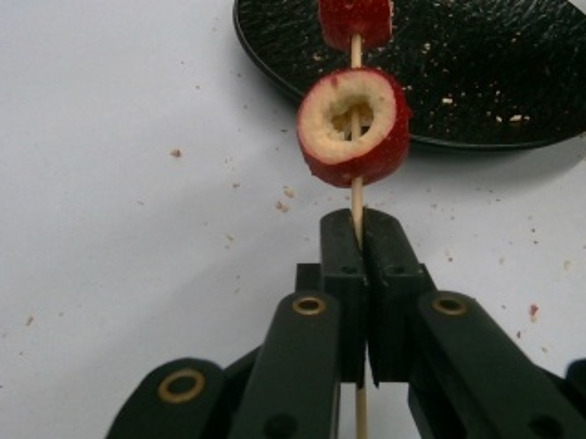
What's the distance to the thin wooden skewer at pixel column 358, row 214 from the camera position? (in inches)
roughly 3.8 in
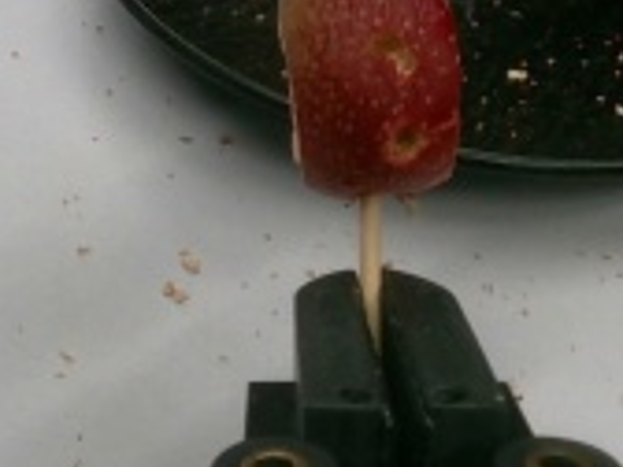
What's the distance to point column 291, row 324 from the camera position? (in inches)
roughly 6.2 in
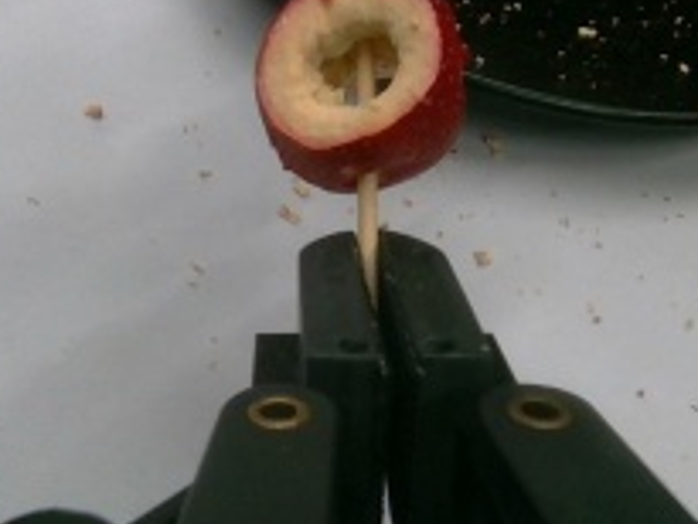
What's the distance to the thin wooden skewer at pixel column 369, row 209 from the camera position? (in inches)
roughly 3.9 in
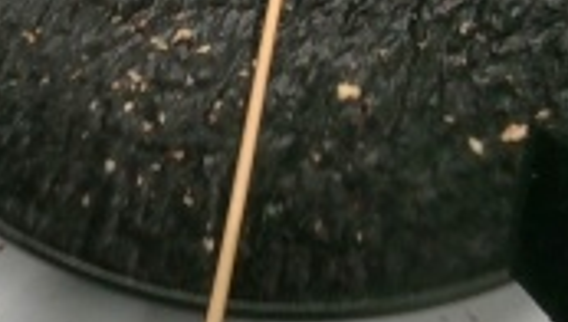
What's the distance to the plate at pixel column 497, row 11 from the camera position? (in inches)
roughly 6.7 in
